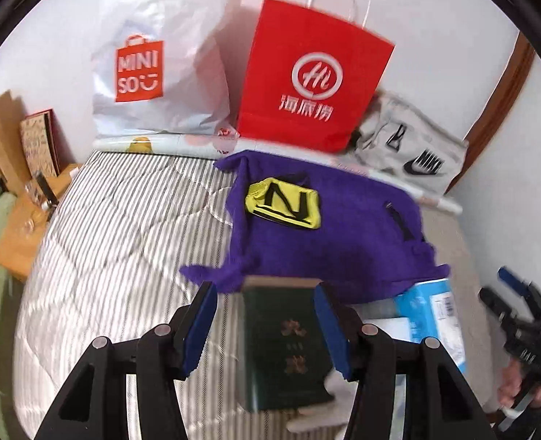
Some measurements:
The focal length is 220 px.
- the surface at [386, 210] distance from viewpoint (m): 0.389
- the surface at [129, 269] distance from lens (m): 0.221
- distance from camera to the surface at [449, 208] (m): 0.471
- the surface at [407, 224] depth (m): 0.368
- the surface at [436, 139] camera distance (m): 0.388
